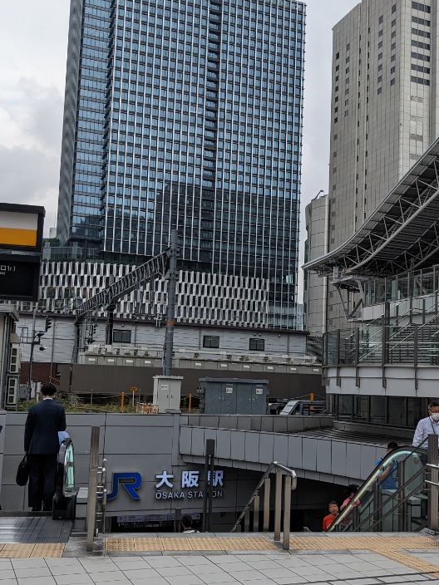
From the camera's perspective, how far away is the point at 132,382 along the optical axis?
48.8m

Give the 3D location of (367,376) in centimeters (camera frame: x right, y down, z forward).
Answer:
(570, 326, 2724)

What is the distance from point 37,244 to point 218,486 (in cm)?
1535

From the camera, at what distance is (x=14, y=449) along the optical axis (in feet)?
79.8

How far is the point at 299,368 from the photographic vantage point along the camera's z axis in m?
55.2

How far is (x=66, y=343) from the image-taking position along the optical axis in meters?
72.4

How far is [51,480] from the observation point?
9.31 metres

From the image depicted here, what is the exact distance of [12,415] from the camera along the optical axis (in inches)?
950

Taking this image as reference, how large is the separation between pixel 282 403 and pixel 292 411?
19.1 ft

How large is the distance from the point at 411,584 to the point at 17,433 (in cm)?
1964

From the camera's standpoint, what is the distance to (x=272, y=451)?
2584cm

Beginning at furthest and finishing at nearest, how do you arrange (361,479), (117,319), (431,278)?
(117,319) > (431,278) > (361,479)

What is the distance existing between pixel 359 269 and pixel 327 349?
21.5m

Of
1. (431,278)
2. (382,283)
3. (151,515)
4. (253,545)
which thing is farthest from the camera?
(382,283)

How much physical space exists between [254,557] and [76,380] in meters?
41.4

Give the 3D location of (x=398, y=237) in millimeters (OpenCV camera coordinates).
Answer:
(11510, -3548, 45418)

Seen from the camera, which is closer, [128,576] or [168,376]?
[128,576]

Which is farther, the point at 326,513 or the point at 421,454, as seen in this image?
the point at 326,513

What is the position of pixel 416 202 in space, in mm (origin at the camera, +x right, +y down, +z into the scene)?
(11977, -5468, 42878)

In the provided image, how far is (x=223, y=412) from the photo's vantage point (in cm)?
3324

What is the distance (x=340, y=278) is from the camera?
5176 cm

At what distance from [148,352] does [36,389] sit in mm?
8663

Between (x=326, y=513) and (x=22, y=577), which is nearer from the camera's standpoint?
(x=22, y=577)
